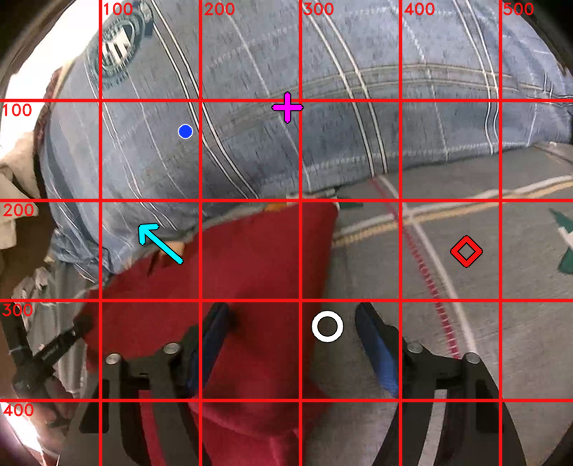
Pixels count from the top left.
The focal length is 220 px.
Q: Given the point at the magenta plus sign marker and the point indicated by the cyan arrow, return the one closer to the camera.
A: The point at the magenta plus sign marker
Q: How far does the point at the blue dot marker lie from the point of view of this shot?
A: Around 20.1 cm
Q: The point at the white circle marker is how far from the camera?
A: Around 12.4 cm
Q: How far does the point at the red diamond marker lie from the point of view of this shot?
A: Around 10.7 cm
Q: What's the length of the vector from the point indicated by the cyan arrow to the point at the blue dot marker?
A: Around 18.3 cm
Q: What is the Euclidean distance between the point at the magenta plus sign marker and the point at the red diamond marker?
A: Around 18.7 cm
